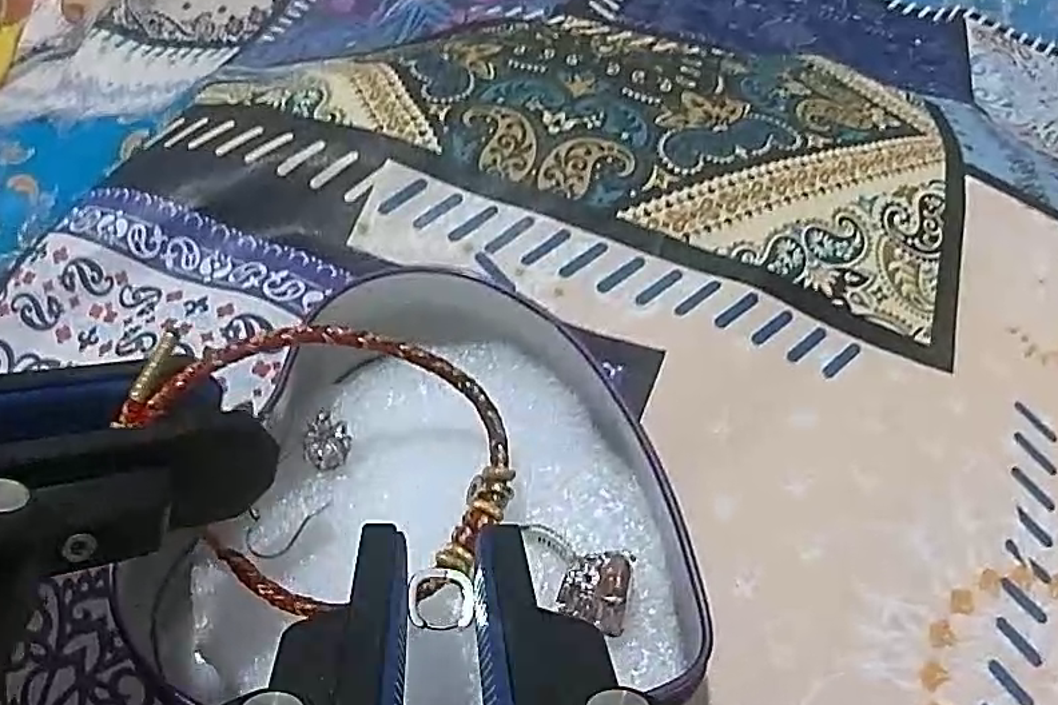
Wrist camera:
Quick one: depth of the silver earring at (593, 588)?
13.1 cm
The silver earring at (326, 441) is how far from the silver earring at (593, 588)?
5.7 cm
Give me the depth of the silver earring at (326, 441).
15.6 cm
